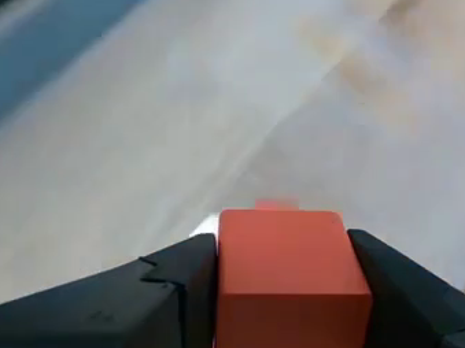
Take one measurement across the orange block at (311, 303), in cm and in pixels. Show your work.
Physical span ≈ 2.9 cm
Edge pixels: (218, 299), (371, 306)
Span in the image = √((371 − 218)² + (306 − 299)²) = 153 px
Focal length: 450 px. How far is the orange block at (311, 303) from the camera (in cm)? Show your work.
Distance = focal length × physical span ÷ span in the image = 450 × 2.9 ÷ 153 = 8.5 cm
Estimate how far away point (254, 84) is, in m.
0.227
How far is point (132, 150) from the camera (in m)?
0.213
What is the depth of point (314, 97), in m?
0.225
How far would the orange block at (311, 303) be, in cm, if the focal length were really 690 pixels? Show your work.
Distance = focal length × physical span ÷ span in the image = 690 × 2.9 ÷ 153 = 13.1 cm
